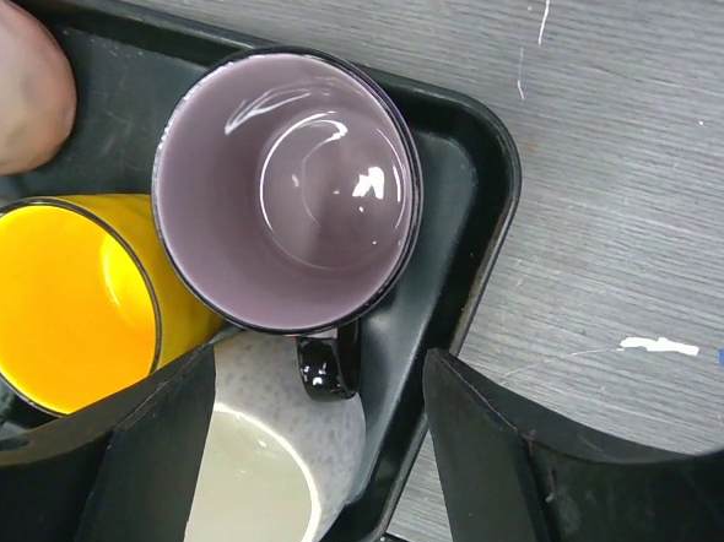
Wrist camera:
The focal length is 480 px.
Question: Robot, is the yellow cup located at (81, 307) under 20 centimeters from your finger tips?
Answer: yep

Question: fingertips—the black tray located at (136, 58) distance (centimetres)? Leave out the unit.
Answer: 18.7

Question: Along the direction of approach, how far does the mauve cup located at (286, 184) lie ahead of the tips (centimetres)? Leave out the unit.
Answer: 10.1

